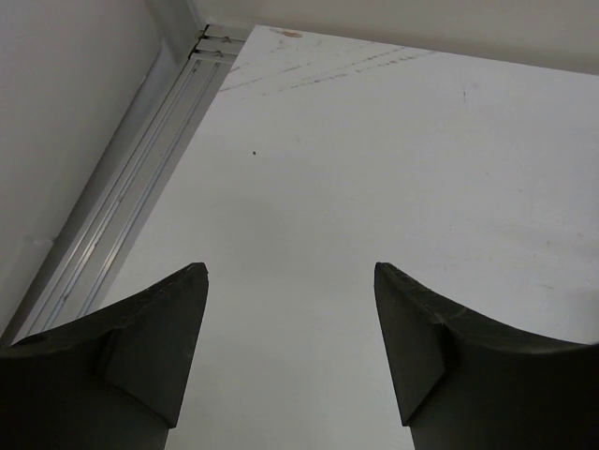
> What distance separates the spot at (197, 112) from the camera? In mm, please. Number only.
463
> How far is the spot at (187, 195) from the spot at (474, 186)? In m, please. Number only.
0.301
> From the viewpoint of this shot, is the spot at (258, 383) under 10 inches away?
No.
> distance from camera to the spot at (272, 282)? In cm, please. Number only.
34.9
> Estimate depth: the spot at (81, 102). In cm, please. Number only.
45.6
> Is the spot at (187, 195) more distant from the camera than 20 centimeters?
Yes.
